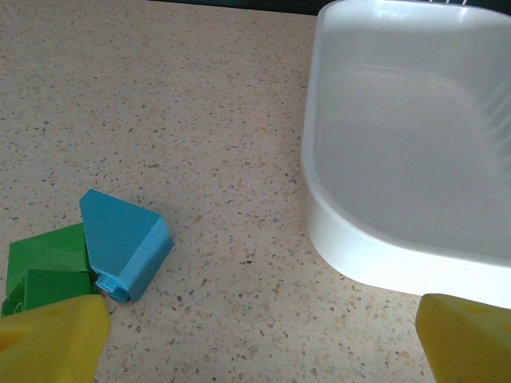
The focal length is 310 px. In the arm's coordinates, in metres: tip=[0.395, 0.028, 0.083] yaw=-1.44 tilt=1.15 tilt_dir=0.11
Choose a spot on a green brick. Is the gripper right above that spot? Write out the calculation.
Green brick: at (48, 267)
Going straight down, the gripper lands at: (255, 364)
Error right in the picture ≈ -0.109 m
Error up in the picture ≈ 0.042 m
Picture right, in the arm's axes = (cos(yaw), sin(yaw)) = (cos(-1.44), sin(-1.44)) = (0.130, -0.991)
Picture up, in the arm's axes = (-sin(yaw), cos(yaw)) = (0.991, 0.130)
Move = error right * picture right + error up * picture up = -0.109 * (0.130, -0.991) + 0.042 * (0.991, 0.130) = (0.027, 0.113) m
Target = tip + move = (0.395, 0.028) + (0.027, 0.113) = (0.422, 0.141) m
Distance to move = sqrt(0.027^2 + 0.113^2) = 0.116 m
Lined up (within 0.02 m)? 0.116 >= 0.02, so no
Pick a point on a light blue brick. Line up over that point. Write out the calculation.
Light blue brick: at (124, 239)
Going straight down, the gripper lands at: (255, 364)
Error right in the picture ≈ -0.065 m
Error up in the picture ≈ 0.049 m
Picture right, in the arm's axes = (cos(yaw), sin(yaw)) = (cos(-1.44), sin(-1.44)) = (0.130, -0.991)
Picture up, in the arm's axes = (-sin(yaw), cos(yaw)) = (0.991, 0.130)
Move = error right * picture right + error up * picture up = -0.065 * (0.130, -0.991) + 0.049 * (0.991, 0.130) = (0.040, 0.071) m
Target = tip + move = (0.395, 0.028) + (0.040, 0.071) = (0.435, 0.099) m
Distance to move = sqrt(0.040^2 + 0.071^2) = 0.081 m
Lined up before moving (within 0.02 m)? 0.081 >= 0.02, so no
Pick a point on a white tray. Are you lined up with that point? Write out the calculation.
White tray: at (383, 247)
Going straight down, the gripper lands at: (255, 364)
Error right in the picture ≈ 0.053 m
Error up in the picture ≈ 0.033 m
Picture right, in the arm's axes = (cos(yaw), sin(yaw)) = (cos(-1.44), sin(-1.44)) = (0.130, -0.991)
Picture up, in the arm's axes = (-sin(yaw), cos(yaw)) = (0.991, 0.130)
Move = error right * picture right + error up * picture up = 0.053 * (0.130, -0.991) + 0.033 * (0.991, 0.130) = (0.040, -0.048) m
Target = tip + move = (0.395, 0.028) + (0.040, -0.048) = (0.435, -0.020) m
Distance to move = sqrt(0.040^2 + (-0.048)^2) = 0.062 m
Lined up (within 0.02 m)? 0.062 >= 0.02, so no
